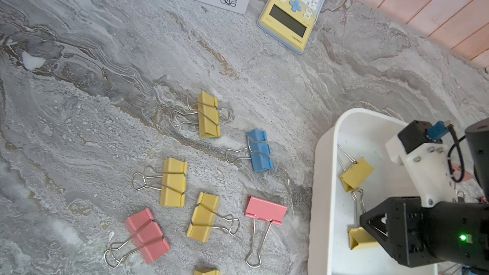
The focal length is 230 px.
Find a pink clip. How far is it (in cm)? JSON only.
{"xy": [262, 210], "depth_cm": 28.8}
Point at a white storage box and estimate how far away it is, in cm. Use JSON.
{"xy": [344, 271], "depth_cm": 31.8}
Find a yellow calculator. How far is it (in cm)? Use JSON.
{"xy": [296, 1], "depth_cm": 35.6}
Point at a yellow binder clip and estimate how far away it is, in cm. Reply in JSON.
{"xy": [353, 175], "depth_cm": 33.4}
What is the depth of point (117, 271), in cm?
24.1
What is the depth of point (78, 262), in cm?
23.1
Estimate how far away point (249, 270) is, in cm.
28.3
